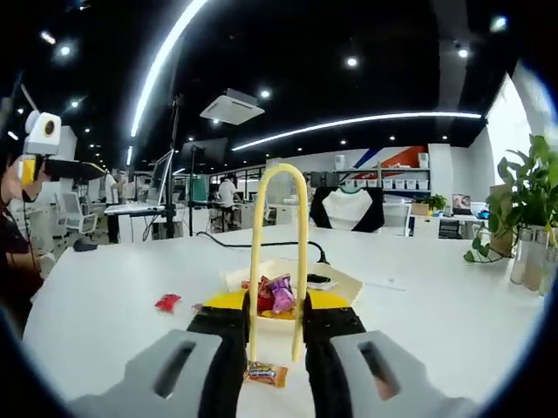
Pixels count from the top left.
Input: How much further away from here is the point at [153, 190] than the point at [243, 329]?
Output: 682 mm
Input: Distance, the point at [360, 193] to the shallow cream angular tray @ [336, 278]?
Output: 851 mm
Input: please estimate depth for the point at [264, 241]
Output: 678 mm
Input: nearer the camera? the shallow cream angular tray @ [336, 278] or the point at [360, 193]
Output: The shallow cream angular tray @ [336, 278]
Input: Estimate how far from the lens the point at [427, 219] is.
Output: 1809 mm
